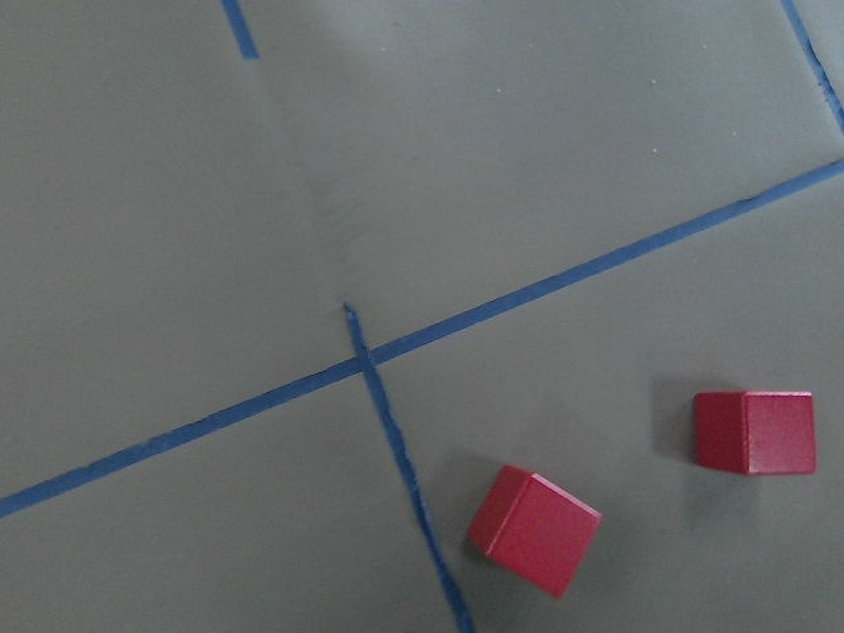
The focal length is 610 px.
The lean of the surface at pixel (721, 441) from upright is 12 deg.
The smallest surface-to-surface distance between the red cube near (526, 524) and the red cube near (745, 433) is 94mm.
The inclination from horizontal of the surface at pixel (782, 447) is 5 deg.
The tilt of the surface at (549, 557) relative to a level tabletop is 3 deg.
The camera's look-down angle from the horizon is 78 deg.
